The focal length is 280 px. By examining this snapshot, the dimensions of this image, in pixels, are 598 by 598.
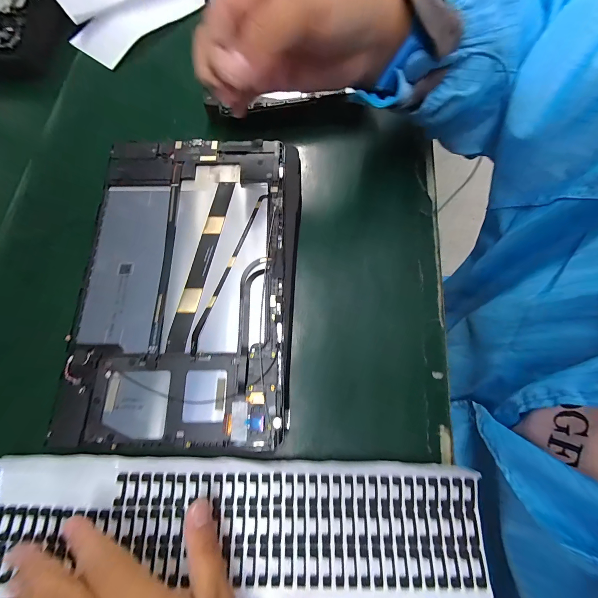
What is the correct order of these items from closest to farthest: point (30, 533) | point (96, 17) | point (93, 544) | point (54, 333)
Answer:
1. point (93, 544)
2. point (30, 533)
3. point (54, 333)
4. point (96, 17)

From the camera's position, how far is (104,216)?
22.5 centimetres

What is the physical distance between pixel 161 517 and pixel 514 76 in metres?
0.377

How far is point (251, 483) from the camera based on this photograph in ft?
0.613

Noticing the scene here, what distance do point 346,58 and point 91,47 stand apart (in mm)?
342

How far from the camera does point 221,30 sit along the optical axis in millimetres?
147

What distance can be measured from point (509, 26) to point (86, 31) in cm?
41.7

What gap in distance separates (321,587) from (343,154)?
0.355m

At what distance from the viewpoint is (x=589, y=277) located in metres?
0.154

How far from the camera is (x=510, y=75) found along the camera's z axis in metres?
0.189

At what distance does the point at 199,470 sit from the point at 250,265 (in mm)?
145

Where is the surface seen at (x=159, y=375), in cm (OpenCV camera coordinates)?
(-9.4, 5.2, 18.9)

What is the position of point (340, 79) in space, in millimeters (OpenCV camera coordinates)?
(26, -137, 174)

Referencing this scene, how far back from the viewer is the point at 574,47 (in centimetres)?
17.6

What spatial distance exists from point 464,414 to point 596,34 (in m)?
0.271

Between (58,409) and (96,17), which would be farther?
(96,17)

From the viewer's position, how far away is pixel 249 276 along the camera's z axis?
0.686 feet

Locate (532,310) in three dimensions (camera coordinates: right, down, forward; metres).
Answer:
(0.148, 0.007, 0.177)

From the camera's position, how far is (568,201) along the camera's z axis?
0.559 feet

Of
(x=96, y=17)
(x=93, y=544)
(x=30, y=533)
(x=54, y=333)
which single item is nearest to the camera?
(x=93, y=544)

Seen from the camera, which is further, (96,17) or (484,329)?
(96,17)

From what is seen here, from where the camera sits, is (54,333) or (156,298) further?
(54,333)

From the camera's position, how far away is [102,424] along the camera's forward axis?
0.179m
